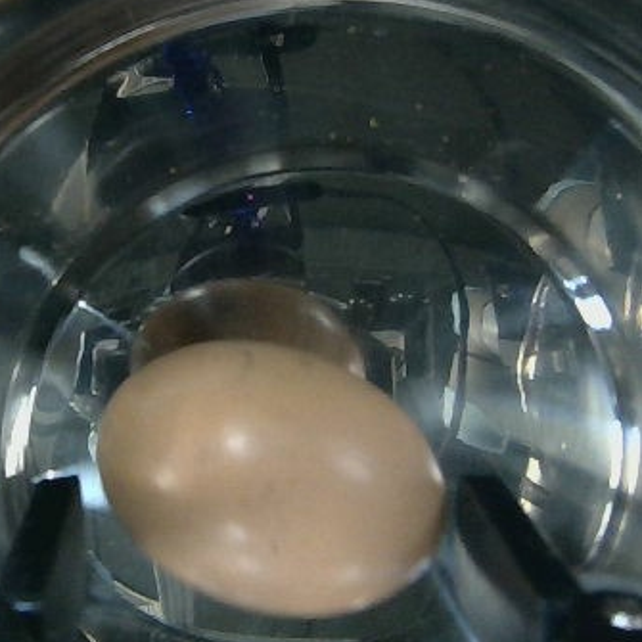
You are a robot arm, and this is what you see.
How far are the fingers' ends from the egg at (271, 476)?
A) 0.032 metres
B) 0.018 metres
A) 0.032 metres
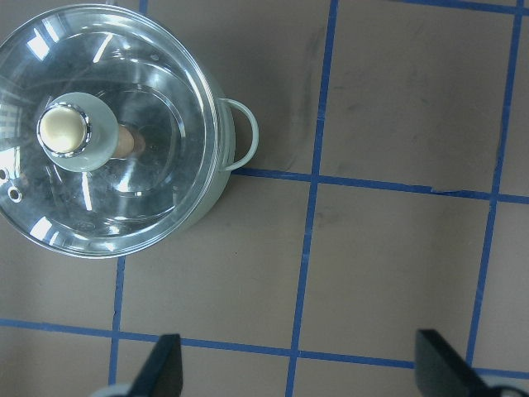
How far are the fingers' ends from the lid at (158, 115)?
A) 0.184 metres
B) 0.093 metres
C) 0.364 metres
C) 0.364 metres
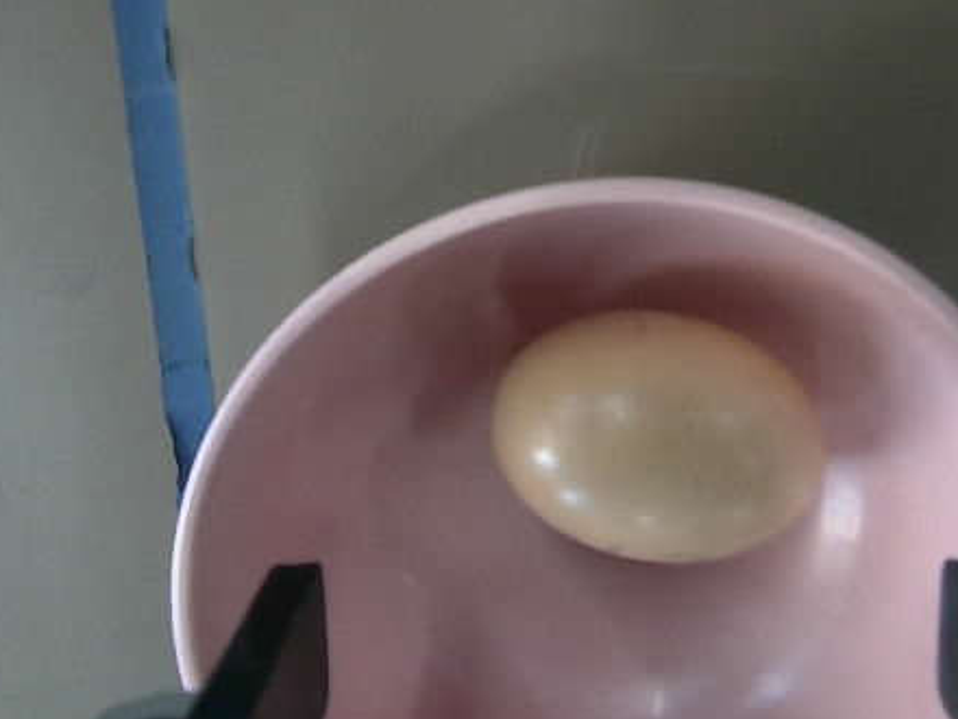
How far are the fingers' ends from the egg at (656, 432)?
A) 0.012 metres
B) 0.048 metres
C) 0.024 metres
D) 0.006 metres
C) 0.024 metres
